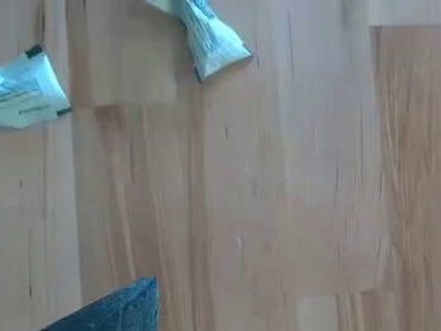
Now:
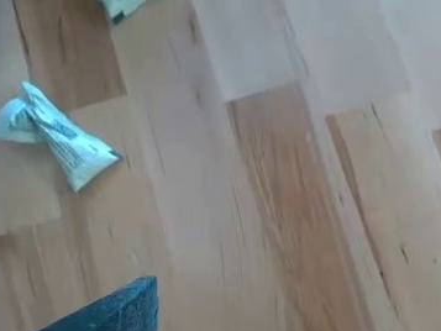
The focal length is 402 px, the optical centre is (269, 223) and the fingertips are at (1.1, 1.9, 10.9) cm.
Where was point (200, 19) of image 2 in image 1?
out of view
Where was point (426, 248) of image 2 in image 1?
out of view
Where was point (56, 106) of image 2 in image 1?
out of view
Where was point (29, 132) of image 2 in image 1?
out of view
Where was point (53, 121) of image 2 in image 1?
out of view
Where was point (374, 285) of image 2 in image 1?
out of view
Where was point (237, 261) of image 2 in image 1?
[351, 192]
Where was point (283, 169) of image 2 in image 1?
[414, 111]
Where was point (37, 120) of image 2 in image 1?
out of view
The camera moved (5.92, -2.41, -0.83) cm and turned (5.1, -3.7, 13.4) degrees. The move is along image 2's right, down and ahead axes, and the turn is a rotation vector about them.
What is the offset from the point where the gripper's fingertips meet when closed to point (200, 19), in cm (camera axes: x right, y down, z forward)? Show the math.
Match in image 1: out of view, so can't triangulate
Depth ≈ 20.2 cm
Right of the camera ≈ -3.5 cm
Down from the camera ≈ -10.4 cm
Offset = (right, down, depth) − fingertips = (-3.5, -10.4, 20.2) − (1.1, 1.9, 10.9) = (-4.6, -12.3, 9.3) cm
If I closed now, would that point be between the fingertips? no
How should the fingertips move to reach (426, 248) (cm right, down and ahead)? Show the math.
Match in image 1: out of view, so can't triangulate
Depth ≈ 18.4 cm
Right of the camera = (x − centre x) × depth / focal length = (426 − 269) × 18.4 / 402 = 7.2 cm
Down from the camera = (y − centre y) × depth / focal length = (248 − 223) × 18.4 / 402 = 1.1 cm
Offset = (right, down, depth) − fingertips = (7.2, 1.1, 18.4) − (1.1, 1.9, 10.9) = (6.1, -0.8, 7.5) cm
If I closed now, would that point be between the fingertips? no
